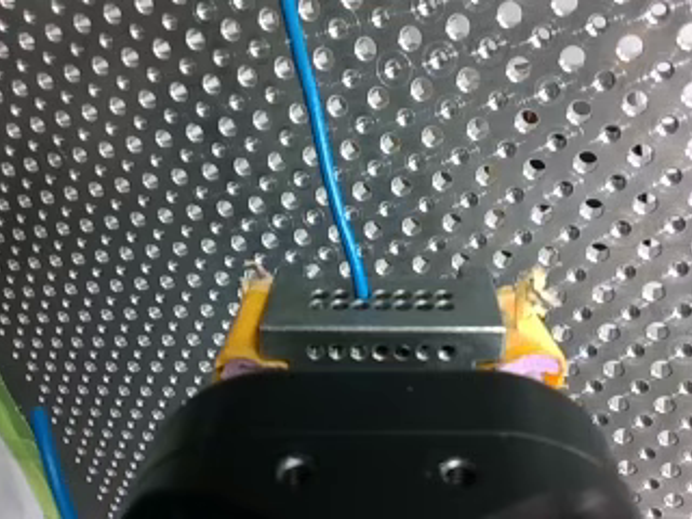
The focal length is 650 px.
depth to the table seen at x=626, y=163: 25 centimeters.
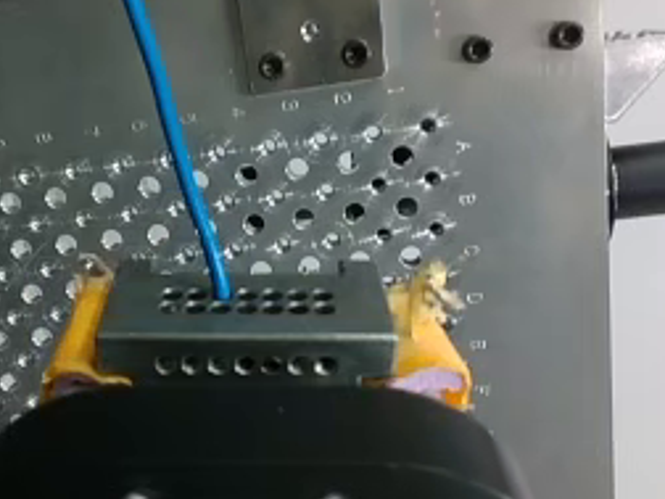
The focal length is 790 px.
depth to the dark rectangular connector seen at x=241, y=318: 11 centimeters.
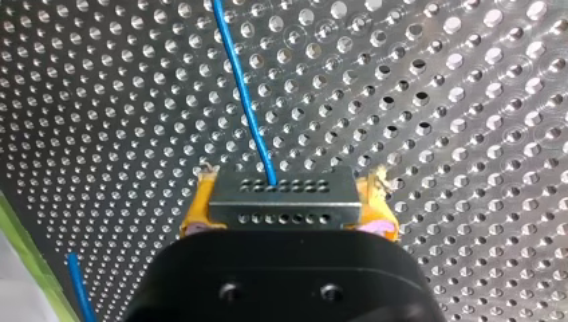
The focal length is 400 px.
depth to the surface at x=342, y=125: 27 centimeters.
